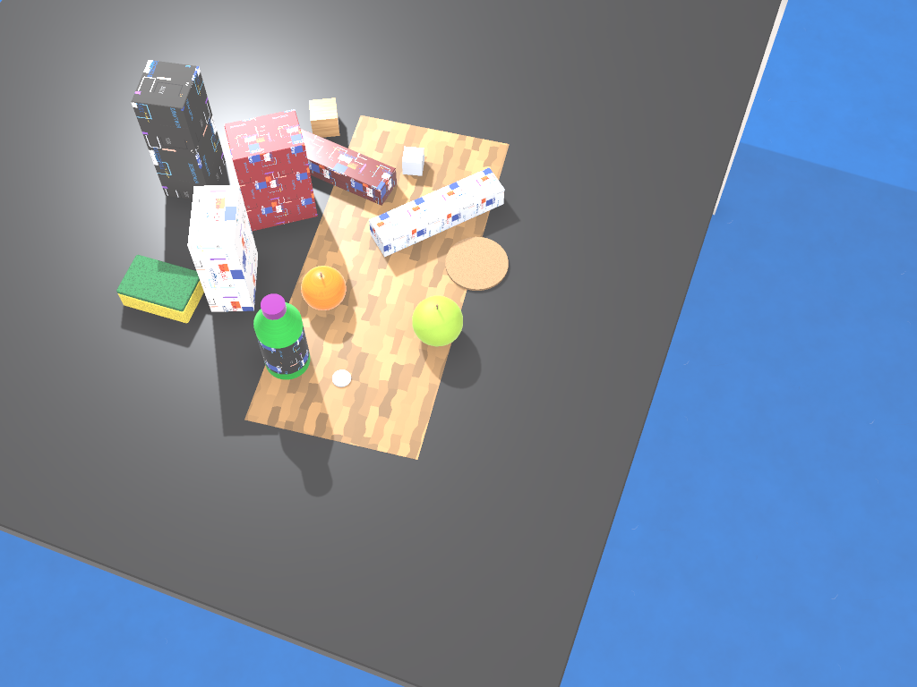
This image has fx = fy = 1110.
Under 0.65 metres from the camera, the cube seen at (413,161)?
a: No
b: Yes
a
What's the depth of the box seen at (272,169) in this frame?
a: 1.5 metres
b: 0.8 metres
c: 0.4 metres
a
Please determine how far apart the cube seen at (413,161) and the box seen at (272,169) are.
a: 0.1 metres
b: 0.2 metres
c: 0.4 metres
b
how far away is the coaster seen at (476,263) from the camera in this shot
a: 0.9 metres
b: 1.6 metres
b
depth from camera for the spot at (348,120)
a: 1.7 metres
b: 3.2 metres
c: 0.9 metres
a
